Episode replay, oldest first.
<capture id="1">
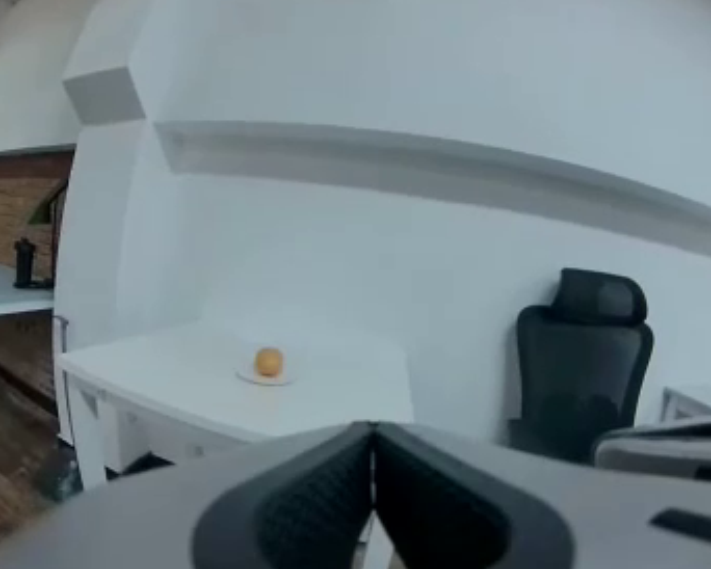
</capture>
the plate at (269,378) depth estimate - 74.8 cm
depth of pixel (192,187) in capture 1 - 115.4 cm
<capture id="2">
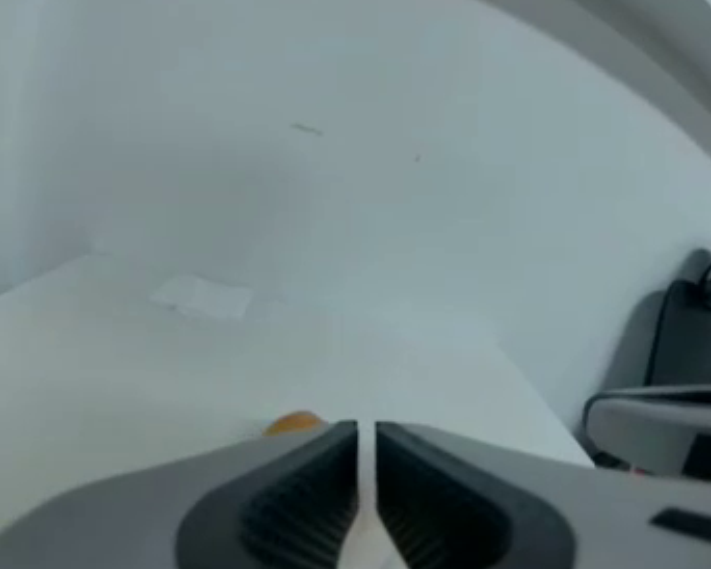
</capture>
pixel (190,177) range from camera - 45.2 cm
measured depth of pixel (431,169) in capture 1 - 104.2 cm
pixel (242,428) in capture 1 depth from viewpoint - 52.6 cm
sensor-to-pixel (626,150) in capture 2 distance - 45.3 cm
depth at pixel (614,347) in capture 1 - 86.9 cm
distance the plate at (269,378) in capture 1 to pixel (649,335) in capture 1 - 125.2 cm
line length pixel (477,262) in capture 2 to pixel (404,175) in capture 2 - 20.0 cm
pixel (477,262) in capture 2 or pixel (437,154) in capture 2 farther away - pixel (477,262) in capture 2
